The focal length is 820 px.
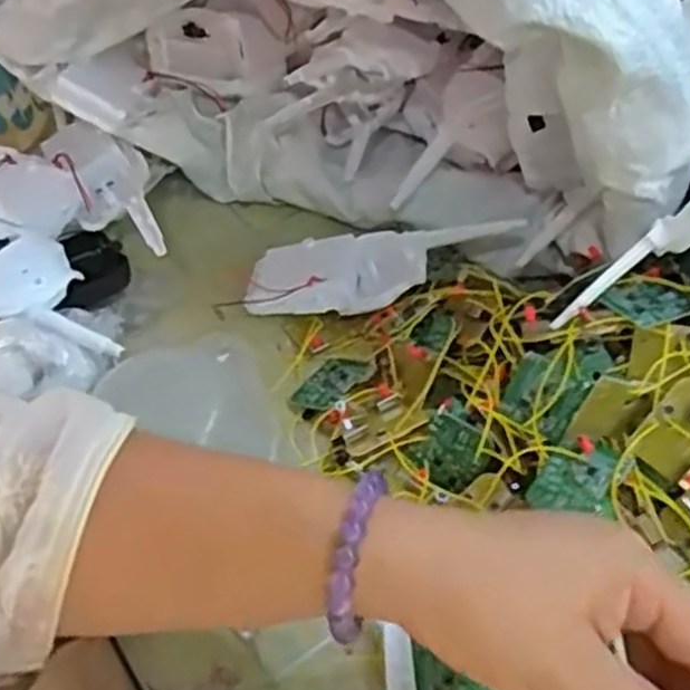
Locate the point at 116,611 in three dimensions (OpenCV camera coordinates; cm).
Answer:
(-8.8, 10.2, 31.8)

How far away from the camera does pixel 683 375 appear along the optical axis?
14.91 inches

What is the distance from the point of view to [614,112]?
350 millimetres

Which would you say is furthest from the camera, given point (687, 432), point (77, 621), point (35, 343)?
point (35, 343)

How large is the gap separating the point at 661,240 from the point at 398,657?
218 mm

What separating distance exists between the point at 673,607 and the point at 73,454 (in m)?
0.212

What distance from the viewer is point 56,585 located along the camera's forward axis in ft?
0.982

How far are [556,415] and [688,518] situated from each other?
0.233 ft

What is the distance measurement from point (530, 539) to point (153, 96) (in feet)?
1.343

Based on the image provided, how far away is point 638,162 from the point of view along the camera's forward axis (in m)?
0.371

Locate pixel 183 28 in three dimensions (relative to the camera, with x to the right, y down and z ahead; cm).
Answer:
(-11.4, -22.4, 56.6)

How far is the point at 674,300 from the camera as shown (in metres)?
0.402

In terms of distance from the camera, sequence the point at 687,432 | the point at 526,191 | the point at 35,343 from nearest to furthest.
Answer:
the point at 687,432
the point at 35,343
the point at 526,191

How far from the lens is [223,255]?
1.773 ft

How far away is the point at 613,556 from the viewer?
26.5 centimetres

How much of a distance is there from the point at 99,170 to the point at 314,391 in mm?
217

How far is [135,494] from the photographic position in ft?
1.002

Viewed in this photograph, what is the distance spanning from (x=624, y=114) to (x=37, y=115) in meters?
0.447

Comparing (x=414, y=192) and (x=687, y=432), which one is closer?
(x=687, y=432)

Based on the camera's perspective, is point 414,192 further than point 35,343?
Yes

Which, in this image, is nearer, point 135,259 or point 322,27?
point 135,259

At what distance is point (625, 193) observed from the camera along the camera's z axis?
15.33 inches

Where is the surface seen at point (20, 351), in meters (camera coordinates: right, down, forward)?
(-0.171, 0.003, 0.425)
